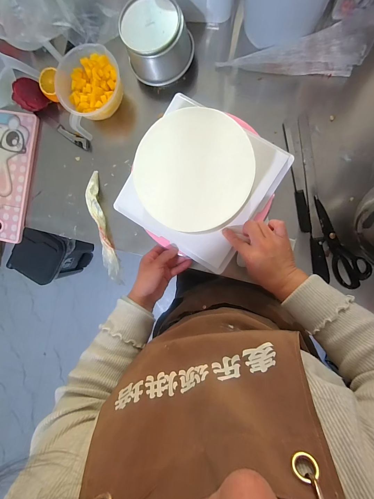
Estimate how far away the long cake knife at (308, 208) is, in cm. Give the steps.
Edge pixels: (298, 115), (322, 279)
Physical span parallel to the image plane ~ 38.7 cm
Span in pixels = sqrt((322 - 298)**2 + (279 - 115)**2) = 166 px
Focal length ~ 240 px
Distance = focal length * physical span / span in pixels = 240 * 38.7 / 166 = 56.0 cm
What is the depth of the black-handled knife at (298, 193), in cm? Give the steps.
Edge pixels: (284, 124), (303, 233)
Physical span parallel to the image plane ~ 26.2 cm
Span in pixels = sqrt((303 - 284)**2 + (233 - 124)**2) = 111 px
Distance = focal length * physical span / span in pixels = 240 * 26.2 / 111 = 56.6 cm
